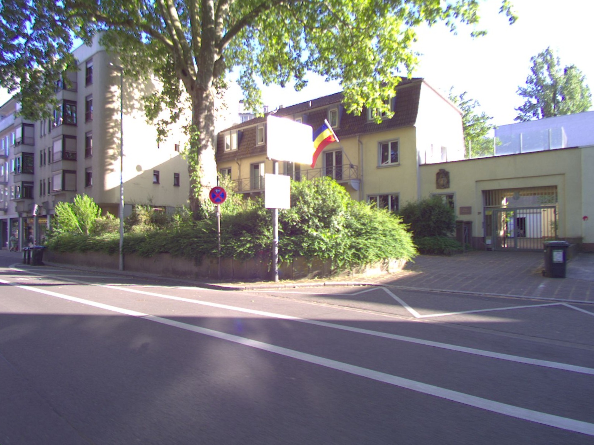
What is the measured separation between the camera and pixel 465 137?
35958 mm

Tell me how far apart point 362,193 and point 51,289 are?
60.1 feet

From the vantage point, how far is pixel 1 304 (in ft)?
31.1

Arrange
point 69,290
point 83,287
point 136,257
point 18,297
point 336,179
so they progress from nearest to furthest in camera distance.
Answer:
point 18,297 → point 69,290 → point 83,287 → point 136,257 → point 336,179

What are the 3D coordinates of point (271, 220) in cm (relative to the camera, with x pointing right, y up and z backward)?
(-88, 7, -1308)

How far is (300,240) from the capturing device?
50.0ft

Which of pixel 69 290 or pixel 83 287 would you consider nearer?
pixel 69 290

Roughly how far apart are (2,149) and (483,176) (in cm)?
4812

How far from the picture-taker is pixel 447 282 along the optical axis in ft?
39.8

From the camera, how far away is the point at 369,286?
11981mm

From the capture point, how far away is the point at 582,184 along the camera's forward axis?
19.1 meters

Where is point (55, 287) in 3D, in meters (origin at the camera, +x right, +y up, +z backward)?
(-8.84, -2.33, -13.47)

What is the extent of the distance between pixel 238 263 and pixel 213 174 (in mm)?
4921

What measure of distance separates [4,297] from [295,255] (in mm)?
8861

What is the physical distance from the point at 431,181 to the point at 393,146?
440 cm

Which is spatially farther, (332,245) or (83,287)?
(83,287)

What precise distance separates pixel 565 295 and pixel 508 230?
41.6ft

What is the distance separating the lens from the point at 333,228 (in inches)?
514

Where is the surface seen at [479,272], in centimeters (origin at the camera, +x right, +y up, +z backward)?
(639, -170, -1411)

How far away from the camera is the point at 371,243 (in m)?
13.2

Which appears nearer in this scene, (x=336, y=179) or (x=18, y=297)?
(x=18, y=297)

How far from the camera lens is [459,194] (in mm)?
22339

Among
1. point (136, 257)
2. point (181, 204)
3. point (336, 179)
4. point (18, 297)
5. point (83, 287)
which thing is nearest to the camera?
point (18, 297)
